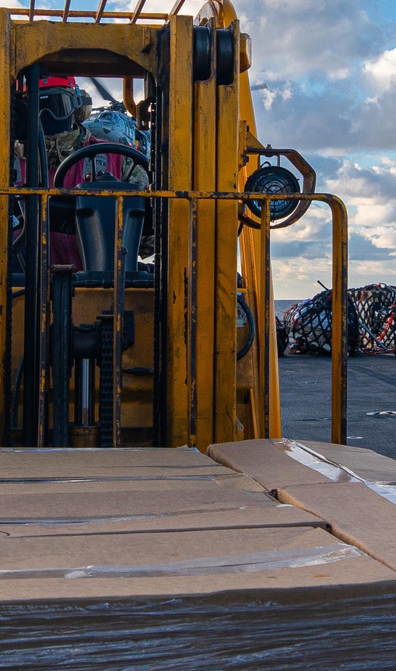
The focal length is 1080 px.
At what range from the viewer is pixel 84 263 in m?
4.36

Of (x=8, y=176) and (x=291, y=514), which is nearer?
(x=291, y=514)

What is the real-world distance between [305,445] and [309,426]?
11.0 metres

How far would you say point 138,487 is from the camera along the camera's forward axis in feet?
8.95

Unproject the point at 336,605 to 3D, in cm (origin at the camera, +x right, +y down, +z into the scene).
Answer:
(23, 45, 176)

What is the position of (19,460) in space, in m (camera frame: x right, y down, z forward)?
(-0.52, 0.36, 3.09)

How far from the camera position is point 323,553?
201 centimetres

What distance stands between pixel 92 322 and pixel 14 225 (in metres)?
0.66

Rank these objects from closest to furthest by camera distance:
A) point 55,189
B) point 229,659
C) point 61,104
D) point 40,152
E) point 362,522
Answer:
point 229,659 < point 362,522 < point 55,189 < point 40,152 < point 61,104

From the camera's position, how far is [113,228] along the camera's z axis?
14.0ft

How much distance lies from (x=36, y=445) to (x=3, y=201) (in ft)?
2.97

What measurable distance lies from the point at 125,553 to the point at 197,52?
2.62 metres

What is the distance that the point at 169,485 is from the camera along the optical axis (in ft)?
9.08

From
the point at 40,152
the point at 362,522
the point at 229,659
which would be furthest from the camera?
the point at 40,152

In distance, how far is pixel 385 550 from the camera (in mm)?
2001

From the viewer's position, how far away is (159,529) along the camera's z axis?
88.9 inches

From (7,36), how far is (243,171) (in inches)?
50.7

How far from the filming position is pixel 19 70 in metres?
4.15

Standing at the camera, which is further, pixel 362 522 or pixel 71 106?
pixel 71 106

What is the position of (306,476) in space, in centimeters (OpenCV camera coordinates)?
(28, 37, 284)

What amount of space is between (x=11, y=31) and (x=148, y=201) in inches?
32.8

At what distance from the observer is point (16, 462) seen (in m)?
3.06

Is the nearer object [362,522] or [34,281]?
[362,522]
